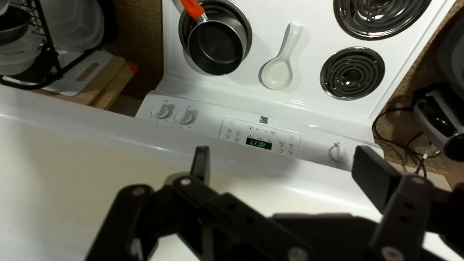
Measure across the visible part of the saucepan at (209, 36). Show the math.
Actual size ≈ 17.5 cm
Edges: (188, 39), (247, 31)
Size in pixels = √((247 - 188)² + (39 - 31)²) = 60 px
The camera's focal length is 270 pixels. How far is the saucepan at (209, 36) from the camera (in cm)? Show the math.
Distance from the camera = focal length × actual size / size in pixels = 270 × 17.5 / 60 = 78.8 cm
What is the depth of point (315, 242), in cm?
8.4
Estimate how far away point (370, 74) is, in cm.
82.4
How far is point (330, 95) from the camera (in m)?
0.90
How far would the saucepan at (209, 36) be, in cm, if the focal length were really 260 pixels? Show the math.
Distance from the camera = focal length × actual size / size in pixels = 260 × 17.5 / 60 = 75.8 cm
